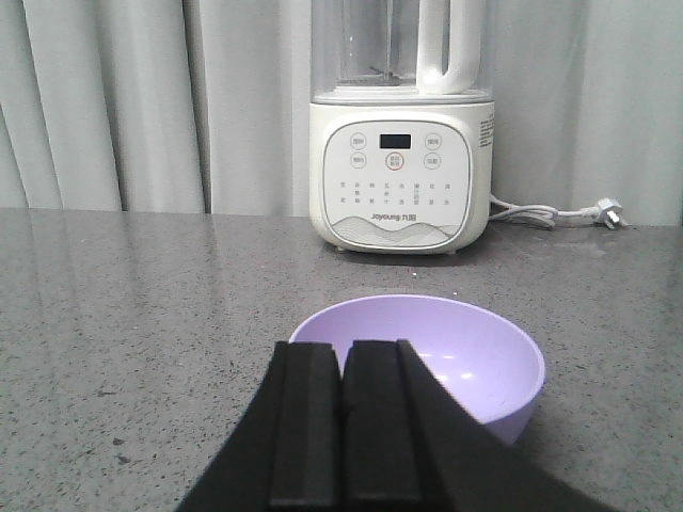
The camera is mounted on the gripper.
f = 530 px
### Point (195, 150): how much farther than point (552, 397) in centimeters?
42.5 cm

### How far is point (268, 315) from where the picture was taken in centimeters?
45.3 cm

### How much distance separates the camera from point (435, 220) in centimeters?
52.7 cm

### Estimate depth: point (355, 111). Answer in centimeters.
51.7 cm

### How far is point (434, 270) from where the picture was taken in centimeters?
53.9 cm

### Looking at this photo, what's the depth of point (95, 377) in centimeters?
36.9 cm

